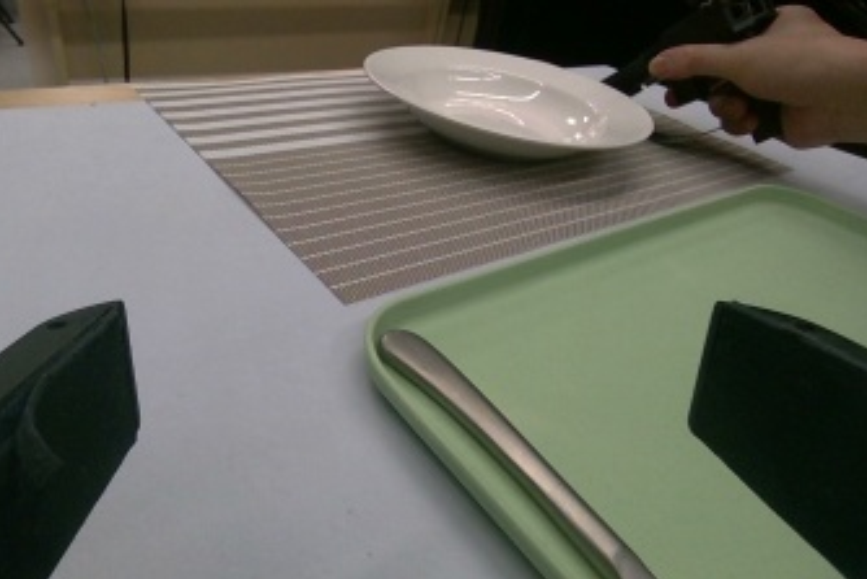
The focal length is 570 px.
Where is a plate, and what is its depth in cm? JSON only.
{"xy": [507, 105], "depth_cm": 47.5}
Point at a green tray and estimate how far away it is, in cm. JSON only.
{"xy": [572, 331], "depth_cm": 24.6}
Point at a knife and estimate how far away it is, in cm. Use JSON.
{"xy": [408, 354], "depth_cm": 20.9}
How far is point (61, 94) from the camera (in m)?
0.416
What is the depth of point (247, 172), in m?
0.330
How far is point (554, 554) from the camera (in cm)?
15.7
